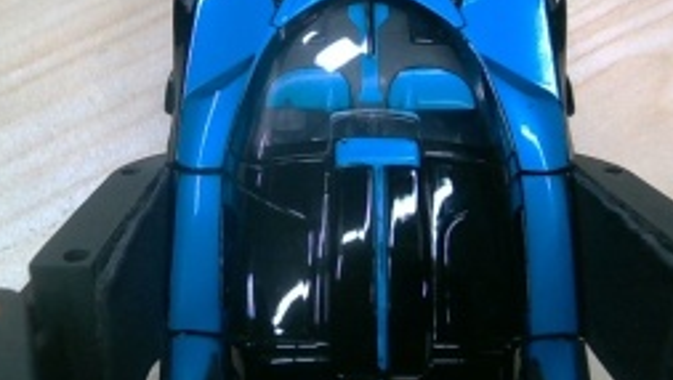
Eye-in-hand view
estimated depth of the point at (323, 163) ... 0.080 m
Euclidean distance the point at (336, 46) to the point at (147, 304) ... 0.045 m
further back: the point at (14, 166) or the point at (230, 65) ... the point at (14, 166)
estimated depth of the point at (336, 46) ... 0.085 m
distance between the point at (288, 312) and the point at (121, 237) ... 0.024 m
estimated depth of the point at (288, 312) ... 0.078 m
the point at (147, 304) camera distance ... 0.077 m
